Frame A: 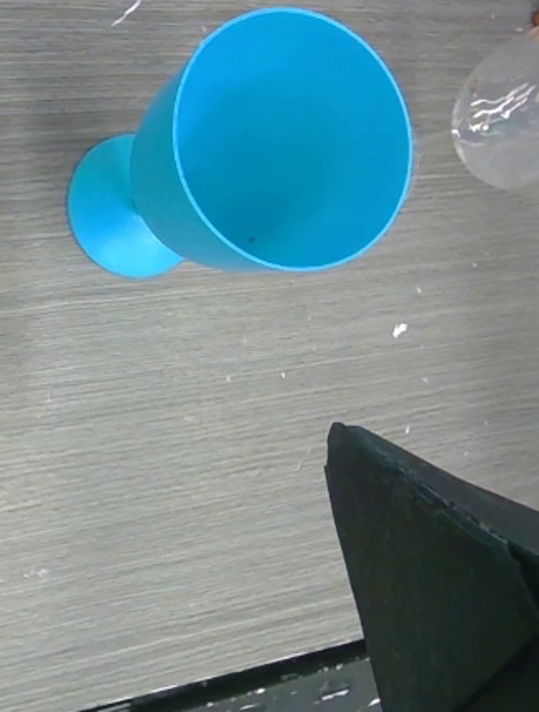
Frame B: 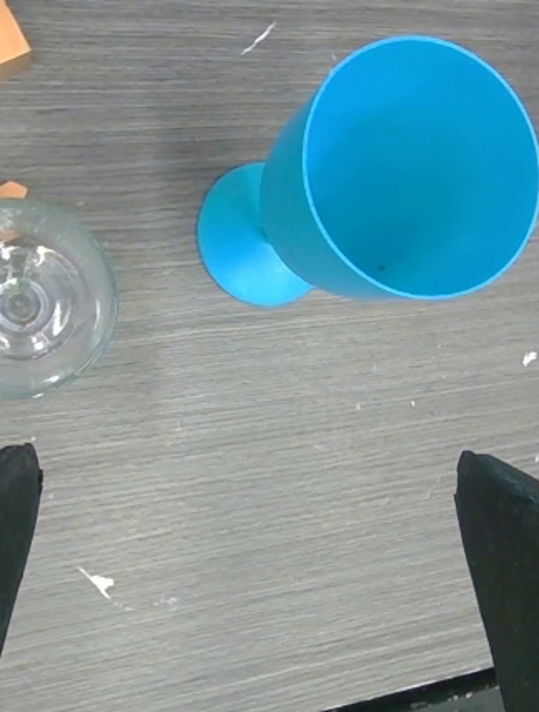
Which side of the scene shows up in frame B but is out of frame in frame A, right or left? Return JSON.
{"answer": "left"}

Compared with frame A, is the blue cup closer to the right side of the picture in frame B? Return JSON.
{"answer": "yes"}

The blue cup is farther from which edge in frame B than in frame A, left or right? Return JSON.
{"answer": "left"}

